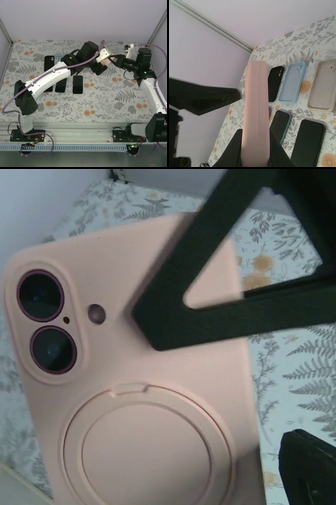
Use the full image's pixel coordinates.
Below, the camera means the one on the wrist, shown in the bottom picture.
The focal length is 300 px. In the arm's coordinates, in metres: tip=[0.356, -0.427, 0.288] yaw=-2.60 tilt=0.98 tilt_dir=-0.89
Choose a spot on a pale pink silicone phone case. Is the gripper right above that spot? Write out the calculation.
Pale pink silicone phone case: at (143, 372)
Spot straight below the gripper: (138, 445)
Offset right in the picture ≈ 0.005 m
Offset up in the picture ≈ 0.018 m
Picture right, in the arm's axes = (cos(yaw), sin(yaw)) = (cos(-2.60), sin(-2.60)) = (-0.857, -0.516)
Picture up, in the arm's axes = (-sin(yaw), cos(yaw)) = (0.516, -0.857)
Move = offset right · picture right + offset up · picture up = 0.005 · (-0.857, -0.516) + 0.018 · (0.516, -0.857) = (0.005, -0.018) m
New position = tip + move = (0.356, -0.427) + (0.005, -0.018) = (0.361, -0.445) m
Length of the move = √(0.005² + (-0.018)²) = 0.019 m
Lined up (within 0.02 m)? 0.019 < 0.02, so yes
